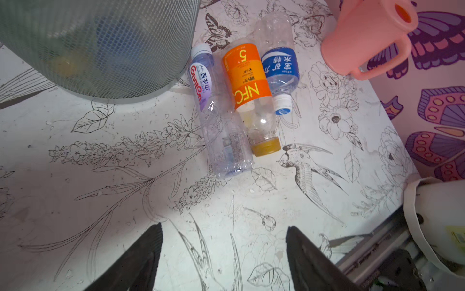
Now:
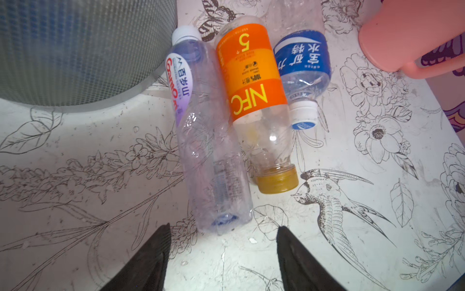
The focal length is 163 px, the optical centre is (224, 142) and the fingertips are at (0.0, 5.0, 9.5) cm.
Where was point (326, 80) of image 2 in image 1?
[296, 81]
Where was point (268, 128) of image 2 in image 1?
[259, 115]
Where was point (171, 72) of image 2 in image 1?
[195, 75]
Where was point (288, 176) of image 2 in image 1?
[273, 143]
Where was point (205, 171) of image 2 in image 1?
[217, 144]
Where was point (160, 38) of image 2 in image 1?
[183, 51]
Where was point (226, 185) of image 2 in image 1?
[231, 154]
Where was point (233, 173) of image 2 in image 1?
[237, 145]
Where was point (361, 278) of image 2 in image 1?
[325, 215]
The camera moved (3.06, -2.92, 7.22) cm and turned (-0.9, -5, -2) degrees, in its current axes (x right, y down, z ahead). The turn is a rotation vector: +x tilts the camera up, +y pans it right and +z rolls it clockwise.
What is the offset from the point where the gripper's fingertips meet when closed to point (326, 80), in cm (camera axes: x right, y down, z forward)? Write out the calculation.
In image 1: (296, 81)
Lens distortion: small
Corrected for the turn = (296, 81) rotated by (0.9, 5, 2) degrees = (317, 78)
Parallax in x = 317 - 326 = -9 px, too small to triangulate
Depth by eye ≈ 17.0 cm
Right of the camera ≈ 10.7 cm
Down from the camera ≈ -6.1 cm
From the fingertips = (right, down, depth) - fingertips = (10.7, -6.1, 17.0) - (0.0, 5.0, 9.5) = (10.7, -11.1, 7.5) cm
Is that point where the fingertips would close? no
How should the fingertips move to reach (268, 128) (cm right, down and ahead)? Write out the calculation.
In image 1: (259, 115)
Lens distortion: small, but non-square pixels can throw off triangulation
Depth by eye ≈ 15.2 cm
Right of the camera = (x - centre x) × depth / focal length = (268 - 224) × 15.2 / 163 = 4.1 cm
Down from the camera = (y - centre y) × depth / focal length = (128 - 142) × 15.2 / 163 = -1.3 cm
From the fingertips = (right, down, depth) - fingertips = (4.1, -1.3, 15.2) - (0.0, 5.0, 9.5) = (4.1, -6.3, 5.7) cm
Is that point where the fingertips would close? no
